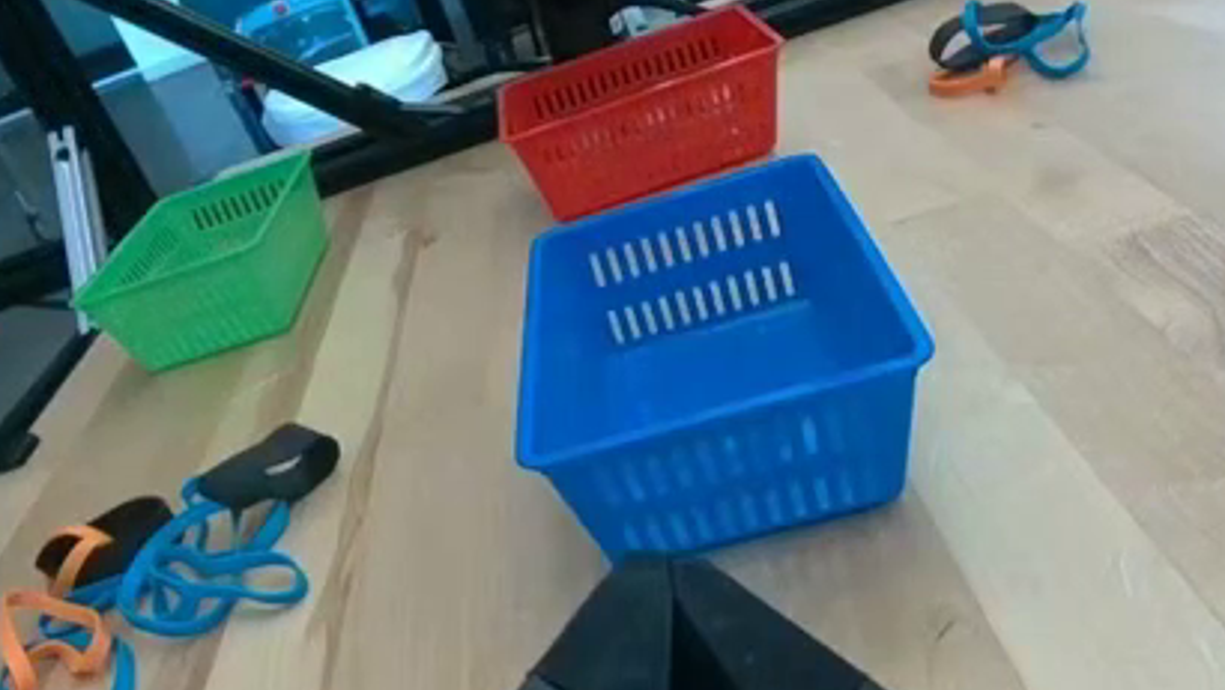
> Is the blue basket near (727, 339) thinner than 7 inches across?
Yes.
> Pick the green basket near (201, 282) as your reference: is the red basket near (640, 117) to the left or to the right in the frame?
Right.
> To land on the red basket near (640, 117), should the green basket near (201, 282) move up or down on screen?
Up.
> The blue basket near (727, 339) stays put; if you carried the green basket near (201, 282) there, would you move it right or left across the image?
Right.
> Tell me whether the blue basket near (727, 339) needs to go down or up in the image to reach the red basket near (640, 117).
Up.
